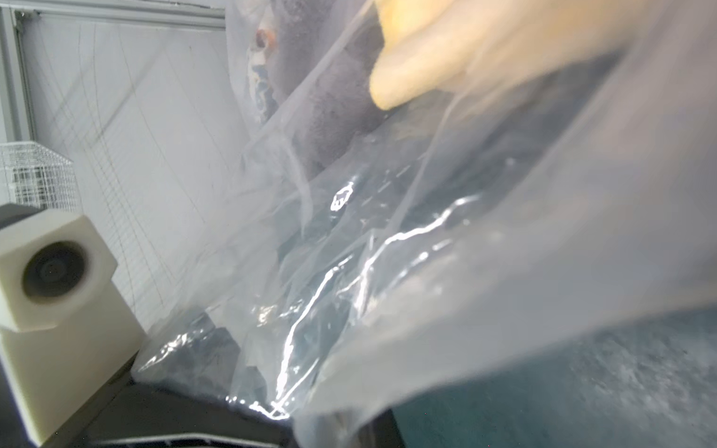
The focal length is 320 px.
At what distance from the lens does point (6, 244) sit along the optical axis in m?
0.09

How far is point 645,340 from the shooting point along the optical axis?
0.13 metres

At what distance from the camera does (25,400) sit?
0.09 meters

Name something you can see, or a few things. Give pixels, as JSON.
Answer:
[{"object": "vacuum bag", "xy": [394, 236]}]

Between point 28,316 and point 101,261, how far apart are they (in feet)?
0.08

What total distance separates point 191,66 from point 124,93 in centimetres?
13.8

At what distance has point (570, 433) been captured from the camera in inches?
6.18

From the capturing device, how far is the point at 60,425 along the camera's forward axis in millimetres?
103

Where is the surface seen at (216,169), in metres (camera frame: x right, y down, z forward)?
(-0.302, -0.108, 0.643)

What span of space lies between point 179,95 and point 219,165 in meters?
0.15

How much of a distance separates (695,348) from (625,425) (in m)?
0.04

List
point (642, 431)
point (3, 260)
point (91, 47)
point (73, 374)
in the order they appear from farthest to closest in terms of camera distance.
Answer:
point (91, 47) > point (642, 431) > point (73, 374) > point (3, 260)

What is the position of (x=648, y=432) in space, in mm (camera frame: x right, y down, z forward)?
(108, 73, 131)

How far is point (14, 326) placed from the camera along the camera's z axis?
3.36 inches

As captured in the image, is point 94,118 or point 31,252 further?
point 94,118

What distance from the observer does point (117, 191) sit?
0.57 m

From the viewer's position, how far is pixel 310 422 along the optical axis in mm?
74

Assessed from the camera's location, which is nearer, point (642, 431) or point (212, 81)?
point (642, 431)
